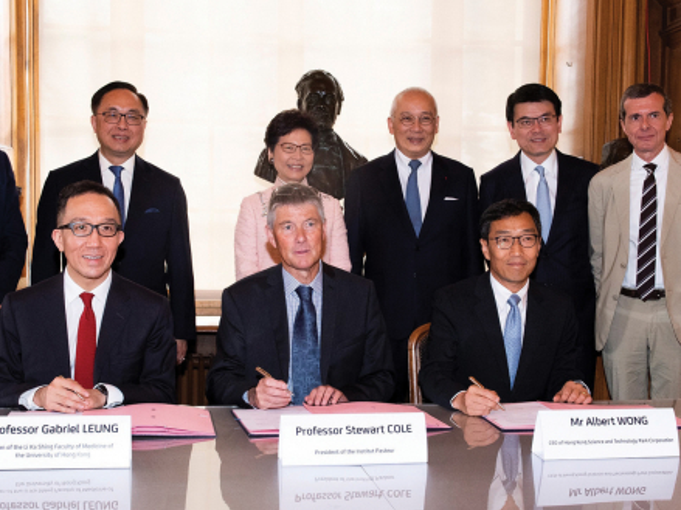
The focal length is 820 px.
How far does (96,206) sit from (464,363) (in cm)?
109

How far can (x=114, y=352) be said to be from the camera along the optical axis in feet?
6.80

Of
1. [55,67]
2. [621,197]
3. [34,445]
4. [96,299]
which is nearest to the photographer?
[34,445]

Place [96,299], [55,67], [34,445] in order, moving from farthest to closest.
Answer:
[55,67]
[96,299]
[34,445]

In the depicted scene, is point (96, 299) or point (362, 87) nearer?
point (96, 299)

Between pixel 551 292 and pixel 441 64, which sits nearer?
pixel 551 292

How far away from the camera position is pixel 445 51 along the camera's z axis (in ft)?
15.1

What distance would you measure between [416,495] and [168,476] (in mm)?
421

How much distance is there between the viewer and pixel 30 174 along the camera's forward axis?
14.1 feet

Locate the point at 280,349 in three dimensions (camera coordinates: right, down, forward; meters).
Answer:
(-0.16, 0.26, 2.22)

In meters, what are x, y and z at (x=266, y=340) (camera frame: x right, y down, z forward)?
(-0.20, 0.23, 2.20)

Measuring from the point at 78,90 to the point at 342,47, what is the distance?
1.45 meters

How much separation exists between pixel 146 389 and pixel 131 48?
2.82 metres

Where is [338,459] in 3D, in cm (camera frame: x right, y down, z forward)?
(0, 37, 148)

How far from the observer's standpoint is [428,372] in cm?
220

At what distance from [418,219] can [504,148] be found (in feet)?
5.37

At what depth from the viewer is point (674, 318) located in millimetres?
2994

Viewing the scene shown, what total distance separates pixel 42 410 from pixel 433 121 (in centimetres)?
197

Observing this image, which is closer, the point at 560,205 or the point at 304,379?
the point at 304,379

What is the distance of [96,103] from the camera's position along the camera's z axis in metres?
3.16

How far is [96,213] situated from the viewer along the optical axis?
210 centimetres

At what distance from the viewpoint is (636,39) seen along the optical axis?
4336mm

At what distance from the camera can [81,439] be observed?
4.67 feet
